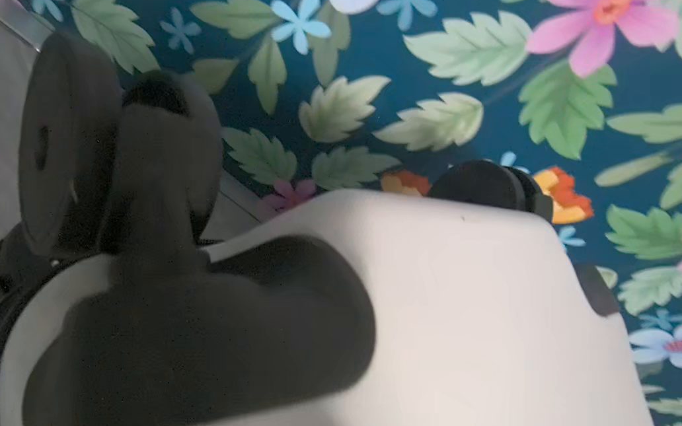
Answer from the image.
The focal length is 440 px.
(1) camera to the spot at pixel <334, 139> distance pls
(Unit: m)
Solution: 0.385
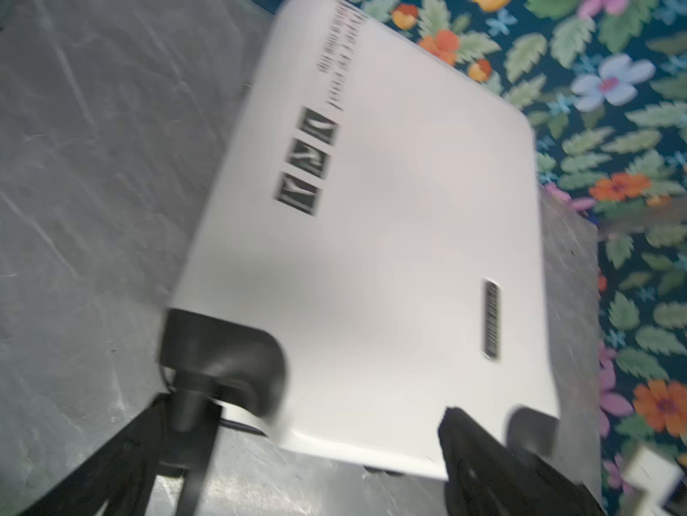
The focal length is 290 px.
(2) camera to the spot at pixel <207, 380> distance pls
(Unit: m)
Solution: 0.125
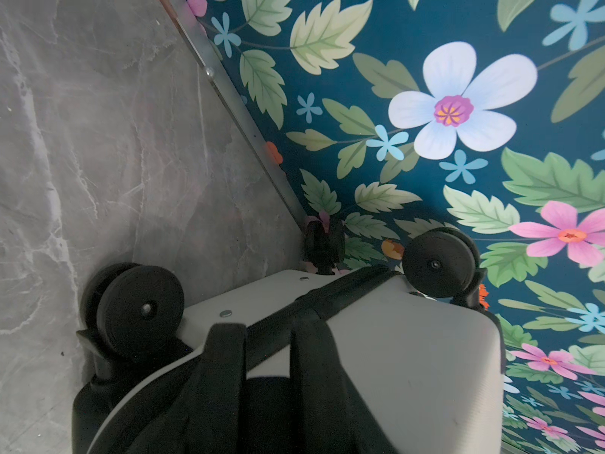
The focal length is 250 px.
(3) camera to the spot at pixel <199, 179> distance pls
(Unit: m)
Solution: 0.234
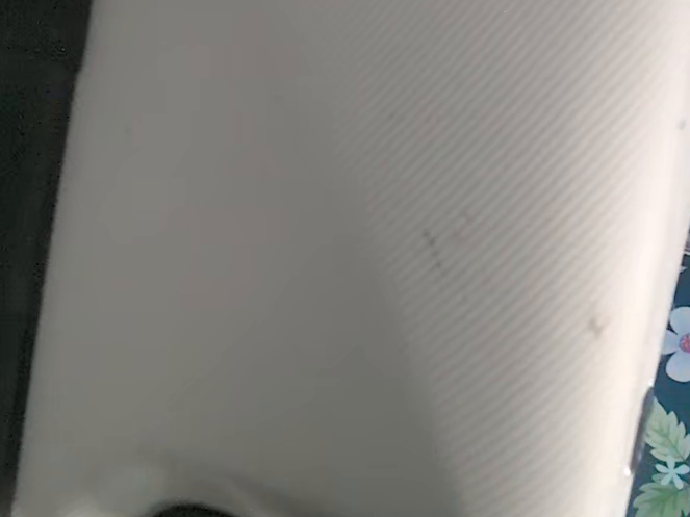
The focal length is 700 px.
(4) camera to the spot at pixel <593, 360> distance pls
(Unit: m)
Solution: 0.095
